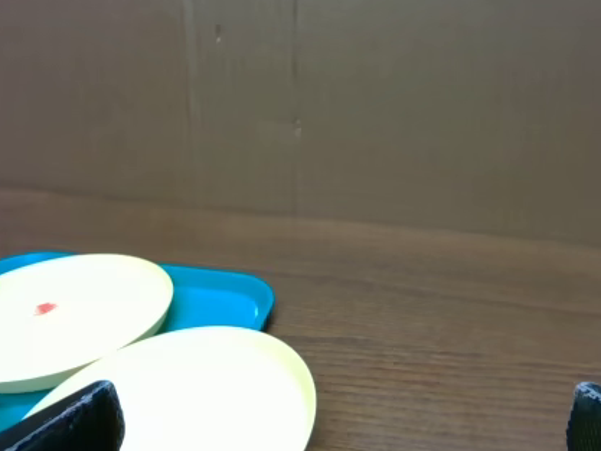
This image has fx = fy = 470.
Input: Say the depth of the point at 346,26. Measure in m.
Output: 0.545 m
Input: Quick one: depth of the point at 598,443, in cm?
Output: 7.8 cm
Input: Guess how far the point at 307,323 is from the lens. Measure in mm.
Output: 434 mm
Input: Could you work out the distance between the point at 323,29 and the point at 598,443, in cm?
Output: 54.7 cm
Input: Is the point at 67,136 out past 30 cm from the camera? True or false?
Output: True
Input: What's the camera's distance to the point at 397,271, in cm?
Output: 52.0 cm
